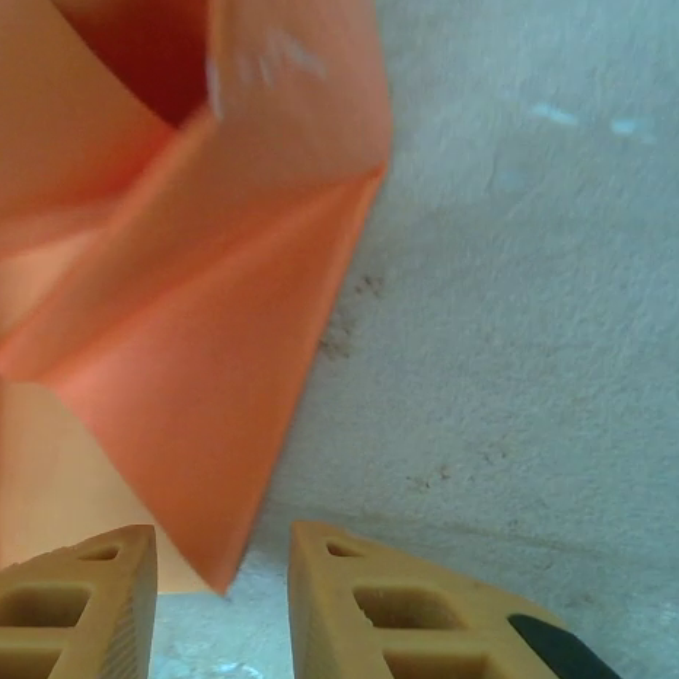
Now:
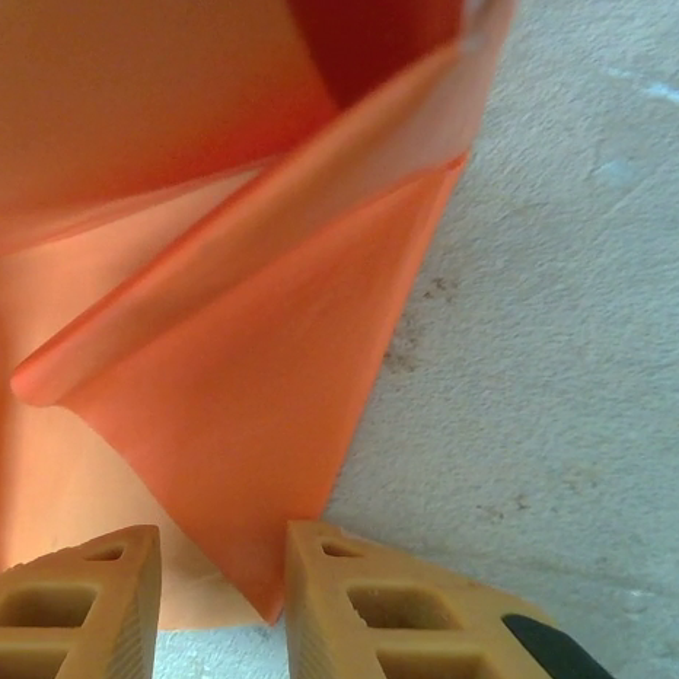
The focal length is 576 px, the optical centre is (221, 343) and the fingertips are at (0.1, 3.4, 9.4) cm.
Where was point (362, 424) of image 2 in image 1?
[304, 406]
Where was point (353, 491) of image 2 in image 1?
[300, 467]
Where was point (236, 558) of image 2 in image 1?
[193, 533]
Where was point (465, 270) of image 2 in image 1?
[389, 268]
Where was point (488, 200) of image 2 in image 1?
[407, 206]
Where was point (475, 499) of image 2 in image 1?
[405, 471]
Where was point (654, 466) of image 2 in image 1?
[554, 437]
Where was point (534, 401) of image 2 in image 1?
[451, 382]
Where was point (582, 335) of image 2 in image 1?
[489, 323]
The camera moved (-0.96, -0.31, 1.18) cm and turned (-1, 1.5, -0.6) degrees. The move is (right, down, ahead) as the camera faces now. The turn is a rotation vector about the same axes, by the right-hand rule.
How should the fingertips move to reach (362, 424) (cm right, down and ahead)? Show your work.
In image 1: (304, 406)
Lens distortion: small
With the camera's turn undone = (304, 406) rotated by (1, -1.5, 0.6) degrees = (288, 396)
Parallax in x = 288 - 362 = -74 px
Pixels from centre = 288 - 221 = 67 px
Depth = (focal length * move right - pixels from centre * move ahead) / parallax = (576 * (-0.96) - 67 * 1.18) / (-74) = (-552.96 - 79.06) / (-74) = -632.02 / (-74) = 8.5 cm
Right of the camera = (x - centre x) * depth / focal length = (362 - 221) * 8.5 / 576 = 2.1 cm
Down from the camera = (y - centre y) * depth / focal length = (424 - 343) * 8.5 / 576 = 1.2 cm
Offset = (right, down, depth) - fingertips = (2.1, 1.2, 8.5) - (0.1, 3.4, 9.4) = (2.0, -2.2, -0.9) cm
Between the fingers? no
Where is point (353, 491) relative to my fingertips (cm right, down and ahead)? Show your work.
In image 1: (300, 467)
Lens distortion: small
With the camera's turn undone = (300, 467) rotated by (1, -1.5, 0.6) degrees = (283, 457)
Parallax in x = 283 - 353 = -70 px
Pixels from centre = 283 - 221 = 62 px
Depth = (focal length * move right - pixels from centre * move ahead) / parallax = (576 * (-0.96) - 62 * 1.18) / (-70) = (-552.96 - 73.16) / (-70) = -626.12 / (-70) = 8.9 cm
Right of the camera = (x - centre x) * depth / focal length = (353 - 221) * 8.9 / 576 = 2.0 cm
Down from the camera = (y - centre y) * depth / focal length = (491 - 343) * 8.9 / 576 = 2.3 cm
Offset = (right, down, depth) - fingertips = (2.0, 2.3, 8.9) - (0.1, 3.4, 9.4) = (1.9, -1.1, -0.5) cm
Between the fingers? maybe
